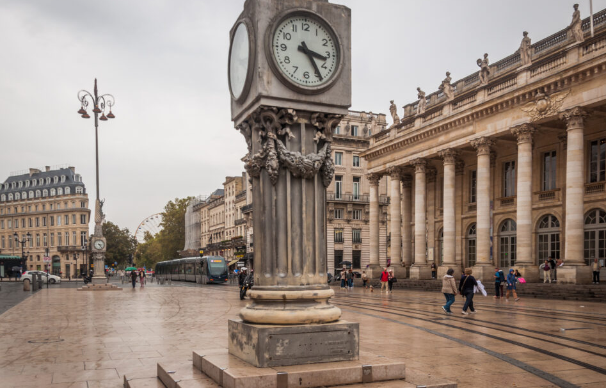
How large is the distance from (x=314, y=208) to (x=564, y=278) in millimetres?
25904

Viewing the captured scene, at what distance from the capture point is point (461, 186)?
140ft

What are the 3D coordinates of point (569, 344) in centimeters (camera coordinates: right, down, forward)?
(539, 305, 1077)

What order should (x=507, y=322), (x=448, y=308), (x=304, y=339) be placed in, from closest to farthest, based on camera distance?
(x=304, y=339) → (x=507, y=322) → (x=448, y=308)

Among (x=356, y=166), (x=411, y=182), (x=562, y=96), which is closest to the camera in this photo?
(x=562, y=96)

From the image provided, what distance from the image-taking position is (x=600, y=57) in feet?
86.5

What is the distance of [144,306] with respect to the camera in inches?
923

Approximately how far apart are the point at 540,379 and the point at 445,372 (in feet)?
4.14

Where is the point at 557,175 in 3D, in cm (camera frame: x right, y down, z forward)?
(1621, -121, 3387)

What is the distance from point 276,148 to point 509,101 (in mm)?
29902

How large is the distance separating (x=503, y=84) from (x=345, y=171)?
36125 mm

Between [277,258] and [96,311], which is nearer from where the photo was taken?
[277,258]

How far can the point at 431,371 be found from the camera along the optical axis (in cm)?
774

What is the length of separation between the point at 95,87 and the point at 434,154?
82.9ft

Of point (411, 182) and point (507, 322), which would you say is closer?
point (507, 322)

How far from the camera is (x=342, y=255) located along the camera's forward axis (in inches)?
2659

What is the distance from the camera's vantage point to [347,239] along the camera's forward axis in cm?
6789

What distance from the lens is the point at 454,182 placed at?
39493mm

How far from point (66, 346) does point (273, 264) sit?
7.62m

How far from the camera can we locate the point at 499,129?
3367cm

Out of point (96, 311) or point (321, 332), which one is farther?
point (96, 311)

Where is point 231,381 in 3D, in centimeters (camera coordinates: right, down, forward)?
(-65, 172, 493)

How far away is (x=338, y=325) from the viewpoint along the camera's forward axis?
571 centimetres
